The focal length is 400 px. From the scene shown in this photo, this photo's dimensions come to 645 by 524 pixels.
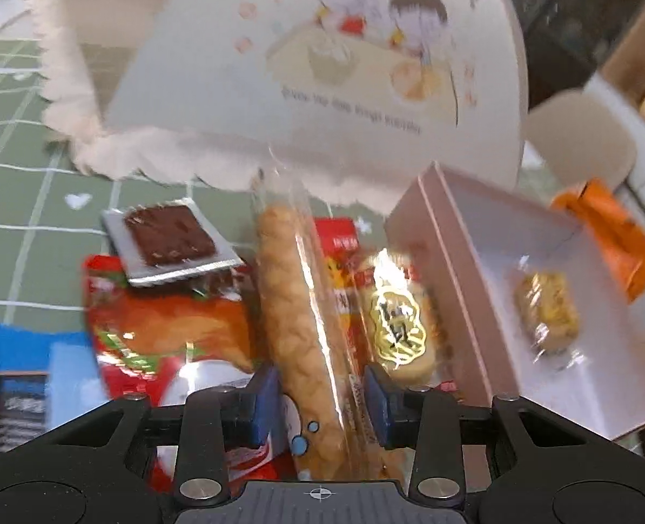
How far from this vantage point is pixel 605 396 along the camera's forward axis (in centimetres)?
27.4

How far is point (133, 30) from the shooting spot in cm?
35.2

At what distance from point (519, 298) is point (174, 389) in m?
0.264

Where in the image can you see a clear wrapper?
[299,317]

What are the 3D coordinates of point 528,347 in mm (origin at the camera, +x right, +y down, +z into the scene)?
(162, 66, 283)

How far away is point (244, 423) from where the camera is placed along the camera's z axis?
91 mm

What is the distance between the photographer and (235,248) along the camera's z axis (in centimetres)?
23.7

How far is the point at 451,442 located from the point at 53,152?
0.281 meters

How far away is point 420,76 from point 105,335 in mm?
288

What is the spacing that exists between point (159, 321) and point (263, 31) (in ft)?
0.678

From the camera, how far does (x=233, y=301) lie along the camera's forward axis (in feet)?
0.661

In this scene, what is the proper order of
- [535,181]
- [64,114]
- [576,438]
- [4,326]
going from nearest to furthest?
[576,438]
[4,326]
[64,114]
[535,181]

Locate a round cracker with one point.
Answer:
(399, 328)

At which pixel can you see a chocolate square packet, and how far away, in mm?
(172, 241), 204 mm

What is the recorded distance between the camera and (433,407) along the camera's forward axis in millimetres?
90

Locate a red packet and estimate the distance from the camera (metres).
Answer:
(156, 328), 0.168 metres

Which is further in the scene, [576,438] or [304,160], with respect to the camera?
[304,160]

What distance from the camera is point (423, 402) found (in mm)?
94

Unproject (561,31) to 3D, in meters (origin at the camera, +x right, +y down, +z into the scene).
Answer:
(0.938, -0.913, 1.192)

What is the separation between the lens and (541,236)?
32.8 cm
